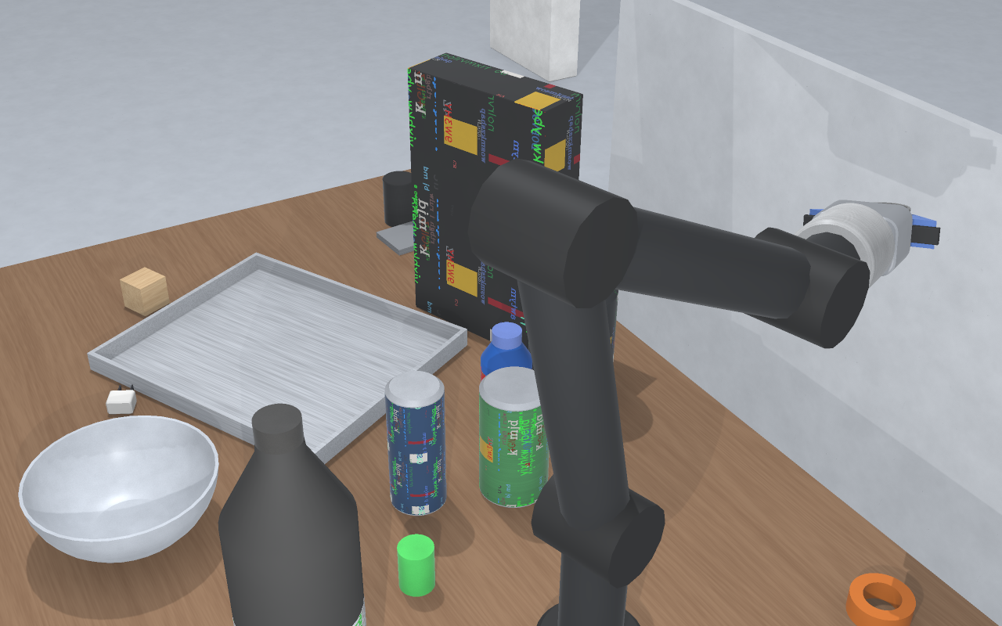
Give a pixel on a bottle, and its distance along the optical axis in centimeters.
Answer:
(290, 534), 70.6 centimeters

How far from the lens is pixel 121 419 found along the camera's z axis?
43.36 inches

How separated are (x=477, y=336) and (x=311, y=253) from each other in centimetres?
28.9

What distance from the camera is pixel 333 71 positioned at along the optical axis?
156.42 inches

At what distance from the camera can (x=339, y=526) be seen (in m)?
0.72

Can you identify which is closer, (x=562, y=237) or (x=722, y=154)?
(x=562, y=237)

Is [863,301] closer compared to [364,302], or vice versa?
[863,301]

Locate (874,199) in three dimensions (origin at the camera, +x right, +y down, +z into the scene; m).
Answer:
(0.465, -0.141, 1.446)

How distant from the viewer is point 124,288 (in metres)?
1.37

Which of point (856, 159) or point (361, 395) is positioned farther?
point (856, 159)

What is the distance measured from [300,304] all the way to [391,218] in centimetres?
22.2

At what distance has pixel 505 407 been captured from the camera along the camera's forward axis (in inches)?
40.54

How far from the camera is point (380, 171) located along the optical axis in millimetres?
3312

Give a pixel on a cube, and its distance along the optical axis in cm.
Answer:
(145, 291), 135.7 cm

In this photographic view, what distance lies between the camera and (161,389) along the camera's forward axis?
1217mm

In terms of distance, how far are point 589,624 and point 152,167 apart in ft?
9.00

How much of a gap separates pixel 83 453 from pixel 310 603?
0.46 m

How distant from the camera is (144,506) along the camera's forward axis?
1.09 metres

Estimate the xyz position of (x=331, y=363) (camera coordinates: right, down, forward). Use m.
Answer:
(-0.188, 0.056, 1.287)
